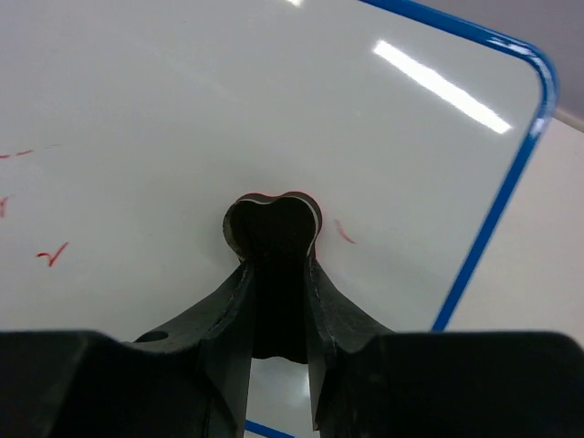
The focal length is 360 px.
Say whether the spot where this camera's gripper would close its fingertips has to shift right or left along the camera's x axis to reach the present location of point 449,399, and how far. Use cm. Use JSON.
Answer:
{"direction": "right", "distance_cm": 1.8}

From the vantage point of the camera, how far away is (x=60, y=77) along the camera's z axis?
154 millimetres

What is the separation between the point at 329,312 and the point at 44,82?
0.512 feet

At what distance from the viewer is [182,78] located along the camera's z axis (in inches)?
5.95

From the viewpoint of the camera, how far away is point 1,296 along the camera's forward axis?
16.9 cm

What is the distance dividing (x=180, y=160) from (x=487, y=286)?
23.5 centimetres

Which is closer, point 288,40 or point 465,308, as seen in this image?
point 288,40

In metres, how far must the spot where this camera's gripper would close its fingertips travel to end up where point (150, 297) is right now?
0.068

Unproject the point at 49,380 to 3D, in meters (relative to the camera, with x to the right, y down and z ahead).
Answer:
(-0.021, 0.014, 0.031)

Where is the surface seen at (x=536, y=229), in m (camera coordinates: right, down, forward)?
(0.202, 0.007, 0.297)

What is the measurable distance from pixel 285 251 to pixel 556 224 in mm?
279

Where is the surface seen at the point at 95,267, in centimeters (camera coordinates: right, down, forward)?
(-9.3, 2.2, 16.7)

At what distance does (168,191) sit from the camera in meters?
0.162

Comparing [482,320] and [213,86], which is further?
[482,320]

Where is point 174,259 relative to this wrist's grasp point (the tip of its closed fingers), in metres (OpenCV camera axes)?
(-0.050, -0.002, 0.019)

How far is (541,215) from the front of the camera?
0.305 meters

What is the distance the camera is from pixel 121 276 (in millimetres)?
168

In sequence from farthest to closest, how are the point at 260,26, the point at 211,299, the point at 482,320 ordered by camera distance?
the point at 482,320 → the point at 260,26 → the point at 211,299

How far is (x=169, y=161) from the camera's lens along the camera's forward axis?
0.159m

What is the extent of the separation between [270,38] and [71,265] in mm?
136

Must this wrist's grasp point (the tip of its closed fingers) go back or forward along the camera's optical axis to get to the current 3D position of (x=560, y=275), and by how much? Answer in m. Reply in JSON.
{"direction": "forward", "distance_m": 0.132}

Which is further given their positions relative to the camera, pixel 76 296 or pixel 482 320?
pixel 482 320

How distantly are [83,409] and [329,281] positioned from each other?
94 millimetres

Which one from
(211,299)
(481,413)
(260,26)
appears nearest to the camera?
(481,413)

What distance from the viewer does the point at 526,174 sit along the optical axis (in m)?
0.323

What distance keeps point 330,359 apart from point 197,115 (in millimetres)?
123

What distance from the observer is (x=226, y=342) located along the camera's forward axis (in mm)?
79
